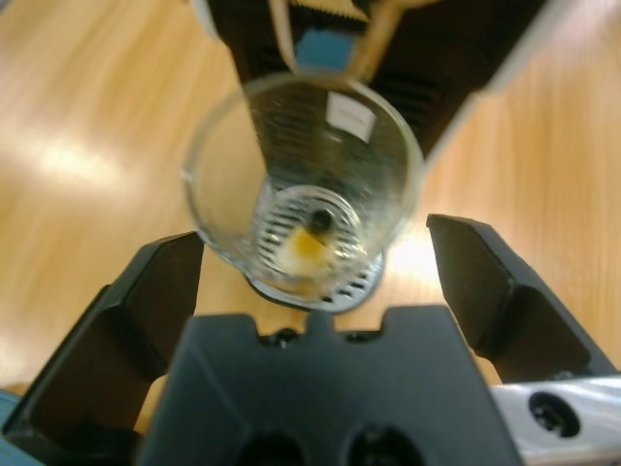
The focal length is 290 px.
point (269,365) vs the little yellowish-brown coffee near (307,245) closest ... point (269,365)
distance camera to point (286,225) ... 6.5 inches
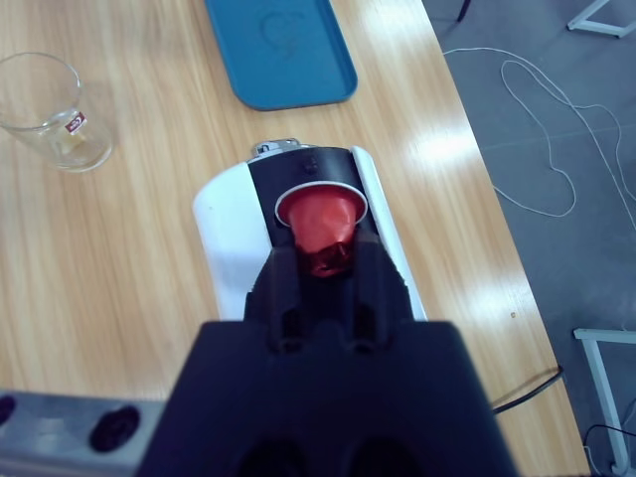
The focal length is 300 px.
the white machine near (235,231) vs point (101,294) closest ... the white machine near (235,231)
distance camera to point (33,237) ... 10.7 inches
